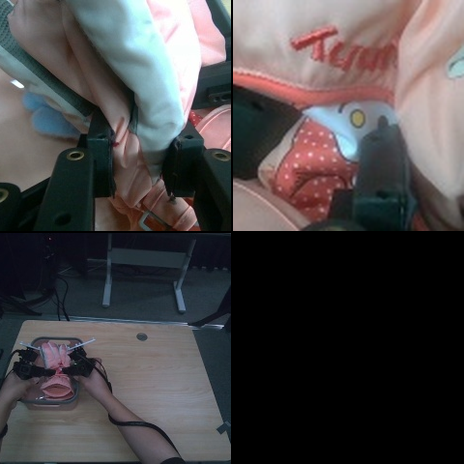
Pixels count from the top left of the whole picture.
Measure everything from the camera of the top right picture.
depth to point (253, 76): 10.2 centimeters
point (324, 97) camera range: 10.3 centimeters
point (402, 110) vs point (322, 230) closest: point (322, 230)
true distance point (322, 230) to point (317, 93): 4.0 centimeters
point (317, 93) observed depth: 10.2 centimeters
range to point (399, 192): 7.3 centimeters
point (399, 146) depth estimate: 8.9 centimeters
